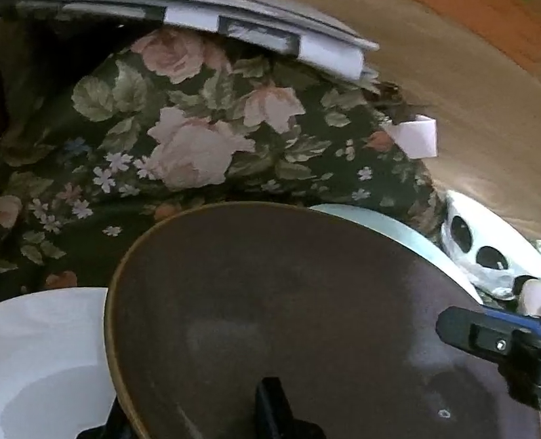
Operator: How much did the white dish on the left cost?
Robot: Can't tell from the photo.
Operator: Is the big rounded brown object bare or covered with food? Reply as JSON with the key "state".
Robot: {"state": "bare"}
Operator: Is the spot at pixel (119,114) nearer the camera than the spot at pixel (313,81) is? Yes or no?
Robot: yes
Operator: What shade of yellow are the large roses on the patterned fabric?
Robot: The large roses on the fabric are pink, not yellow.
